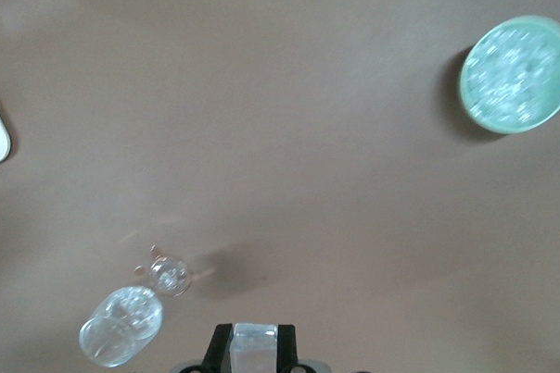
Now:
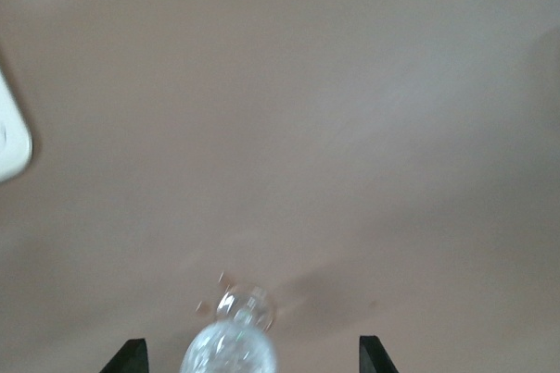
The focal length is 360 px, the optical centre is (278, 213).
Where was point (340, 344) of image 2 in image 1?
[239, 304]
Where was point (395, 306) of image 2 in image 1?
[281, 280]
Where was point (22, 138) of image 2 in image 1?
[2, 136]
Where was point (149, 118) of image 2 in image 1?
[96, 125]
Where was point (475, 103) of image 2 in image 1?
[352, 126]
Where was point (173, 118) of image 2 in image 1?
[114, 126]
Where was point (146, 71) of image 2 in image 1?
[92, 87]
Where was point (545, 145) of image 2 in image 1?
[408, 164]
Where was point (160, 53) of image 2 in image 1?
[103, 73]
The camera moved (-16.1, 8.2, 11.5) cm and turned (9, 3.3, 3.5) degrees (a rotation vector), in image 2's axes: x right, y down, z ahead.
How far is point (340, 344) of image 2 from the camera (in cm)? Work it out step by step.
Same point in image 1: (239, 304)
Lens distortion: small
With the camera's turn undone = (239, 304) rotated by (-9, -3.3, -3.5) degrees = (223, 371)
Parallax in x = 223 − 340 = -117 px
Pixels from centre = 223 − 278 = -55 px
Depth = (focal length × move right − pixels from centre × move ahead) / parallax = (360 × (-16.1) − (-55) × 11.5) / (-117) = (-5796 − (-632.5)) / (-117) = -5163.5 / (-117) = 44.1 cm
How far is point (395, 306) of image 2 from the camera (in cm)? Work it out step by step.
Same point in image 1: (281, 280)
Lens distortion: small
With the camera's turn undone = (281, 280) rotated by (-9, -3.3, -3.5) degrees = (266, 341)
Parallax in x = 266 − 395 = -129 px
Pixels from centre = 266 − 278 = -12 px
Depth = (focal length × move right − pixels from centre × move ahead) / parallax = (360 × (-16.1) − (-12) × 11.5) / (-129) = (-5796 − (-138)) / (-129) = -5658 / (-129) = 43.9 cm
